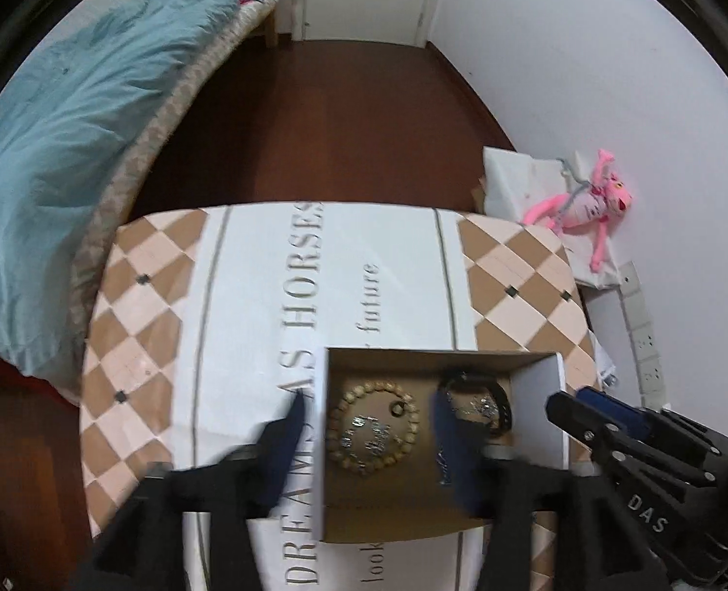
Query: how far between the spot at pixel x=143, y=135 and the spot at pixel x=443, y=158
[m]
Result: 0.994 metres
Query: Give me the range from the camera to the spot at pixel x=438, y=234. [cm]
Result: 30.3 centimetres
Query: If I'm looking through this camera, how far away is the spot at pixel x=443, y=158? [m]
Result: 1.037 metres
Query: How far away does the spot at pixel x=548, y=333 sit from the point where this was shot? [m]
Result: 0.274 metres
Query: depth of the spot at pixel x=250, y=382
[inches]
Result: 8.8 inches
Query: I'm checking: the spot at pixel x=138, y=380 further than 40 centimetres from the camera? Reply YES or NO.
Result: NO
